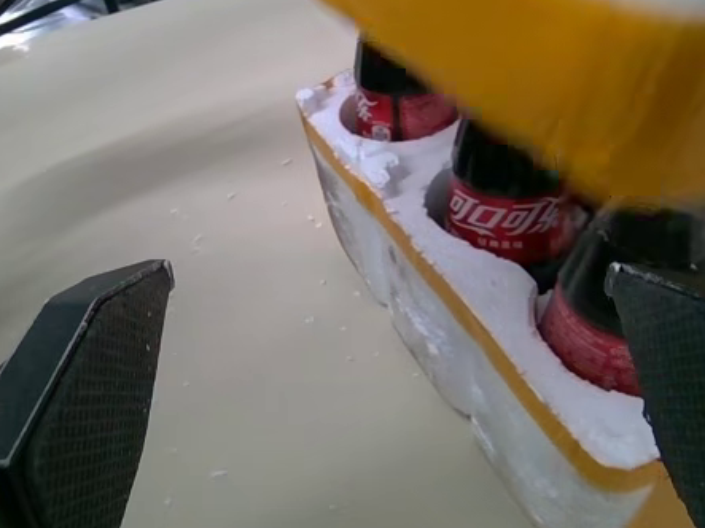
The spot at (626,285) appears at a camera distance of 4.1 inches.
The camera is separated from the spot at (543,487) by 8.9 inches.
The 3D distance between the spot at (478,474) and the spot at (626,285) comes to 8.0 inches.
